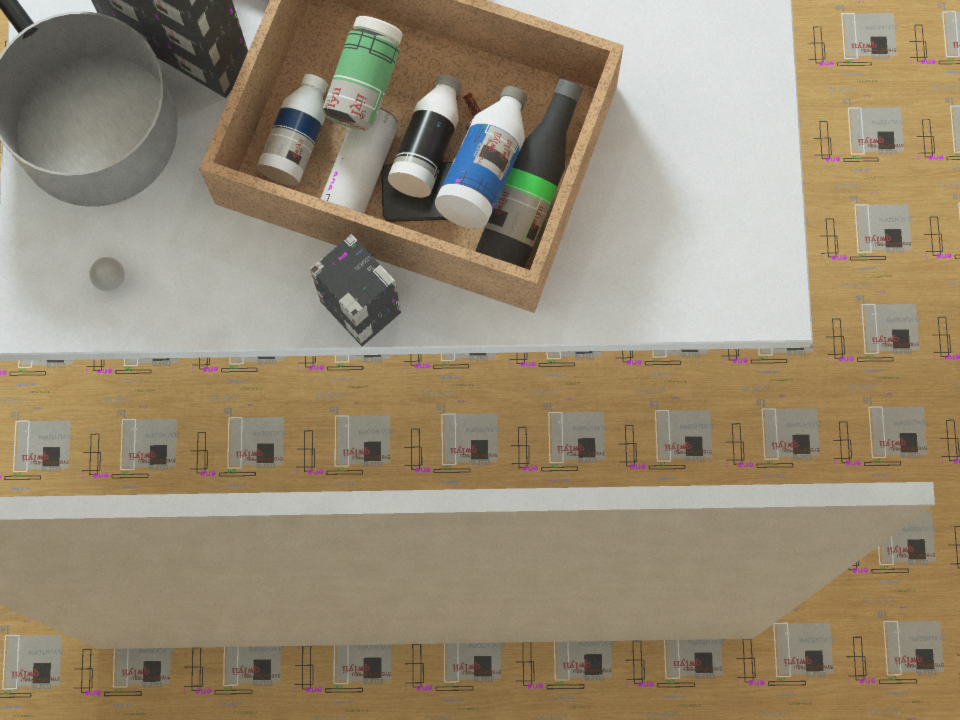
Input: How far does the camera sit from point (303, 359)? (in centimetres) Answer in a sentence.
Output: It's about 283cm away.
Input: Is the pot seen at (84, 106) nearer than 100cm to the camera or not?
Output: no
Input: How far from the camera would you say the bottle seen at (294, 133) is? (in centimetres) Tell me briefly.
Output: About 213cm.
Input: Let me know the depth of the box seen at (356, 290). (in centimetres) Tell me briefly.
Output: Looks like 200cm.
